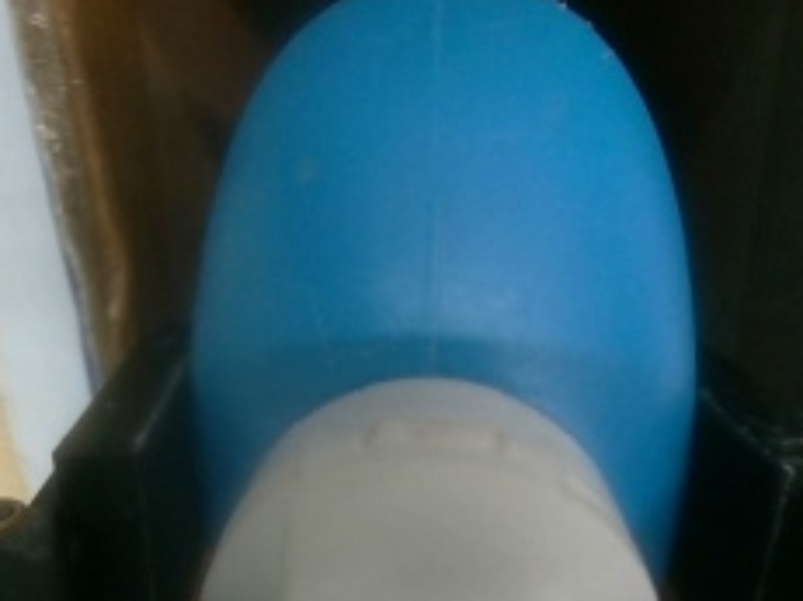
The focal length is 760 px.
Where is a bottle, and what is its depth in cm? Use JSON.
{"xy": [446, 321], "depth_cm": 7.3}
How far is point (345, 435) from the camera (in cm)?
6.6
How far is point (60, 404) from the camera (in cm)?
29.2
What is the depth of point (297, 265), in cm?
7.7
